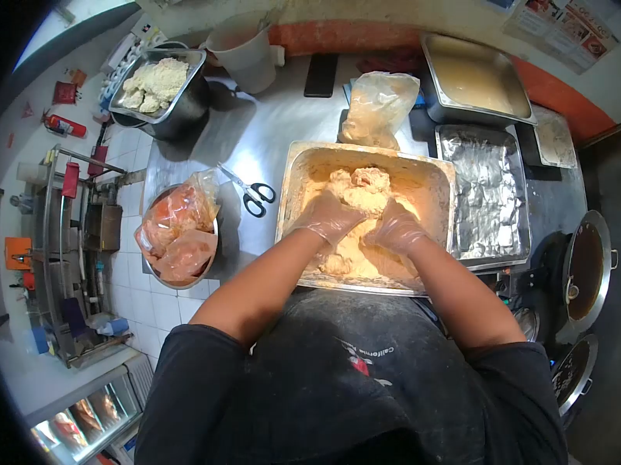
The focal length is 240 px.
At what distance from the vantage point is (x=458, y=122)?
0.503 meters

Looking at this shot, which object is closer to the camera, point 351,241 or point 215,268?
point 351,241

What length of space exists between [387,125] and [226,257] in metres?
0.499

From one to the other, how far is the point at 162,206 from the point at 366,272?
1.595 feet

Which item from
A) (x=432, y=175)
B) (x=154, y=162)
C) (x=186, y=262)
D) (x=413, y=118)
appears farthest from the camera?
(x=154, y=162)

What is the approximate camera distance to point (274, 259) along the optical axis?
1.142 ft

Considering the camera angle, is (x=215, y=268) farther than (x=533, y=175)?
No

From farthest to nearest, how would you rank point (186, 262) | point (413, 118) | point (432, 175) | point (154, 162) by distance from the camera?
point (154, 162) → point (413, 118) → point (186, 262) → point (432, 175)

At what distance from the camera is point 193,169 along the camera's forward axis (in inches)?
23.56

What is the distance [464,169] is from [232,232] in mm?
631

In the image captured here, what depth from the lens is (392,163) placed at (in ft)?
1.439

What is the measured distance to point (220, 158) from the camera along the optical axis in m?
0.595

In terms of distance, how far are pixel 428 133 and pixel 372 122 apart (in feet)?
0.659

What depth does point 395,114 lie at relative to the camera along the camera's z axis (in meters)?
0.442

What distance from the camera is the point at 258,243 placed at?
0.576 m

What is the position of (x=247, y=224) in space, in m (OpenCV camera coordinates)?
(-0.157, -0.019, 0.578)

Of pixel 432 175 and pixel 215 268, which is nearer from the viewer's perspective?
pixel 432 175

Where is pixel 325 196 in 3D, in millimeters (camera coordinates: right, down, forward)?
(29, -71, 462)

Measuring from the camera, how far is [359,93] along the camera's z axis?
453mm

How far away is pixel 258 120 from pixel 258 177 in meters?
0.172

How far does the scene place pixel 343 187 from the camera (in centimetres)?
48.3

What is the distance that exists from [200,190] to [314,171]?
10.41 inches

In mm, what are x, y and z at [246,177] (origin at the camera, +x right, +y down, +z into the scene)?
(-167, -141, 583)
